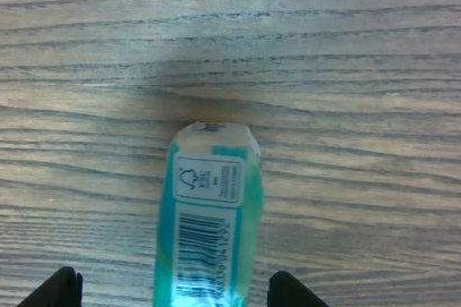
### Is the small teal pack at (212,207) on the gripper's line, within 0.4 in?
No.

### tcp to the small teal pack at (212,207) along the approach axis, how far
0.8 cm.

